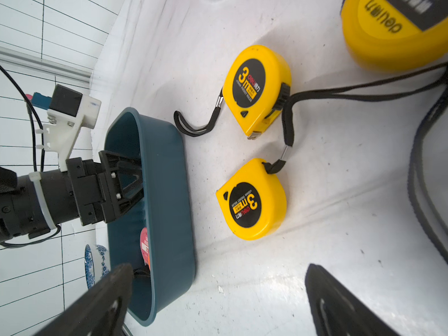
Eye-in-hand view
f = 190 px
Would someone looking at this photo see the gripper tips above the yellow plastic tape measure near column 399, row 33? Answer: no
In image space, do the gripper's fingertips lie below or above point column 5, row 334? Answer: above
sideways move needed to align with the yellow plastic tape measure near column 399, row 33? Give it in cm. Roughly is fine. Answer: right: 8
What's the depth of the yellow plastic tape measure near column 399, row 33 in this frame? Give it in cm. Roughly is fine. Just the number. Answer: 9
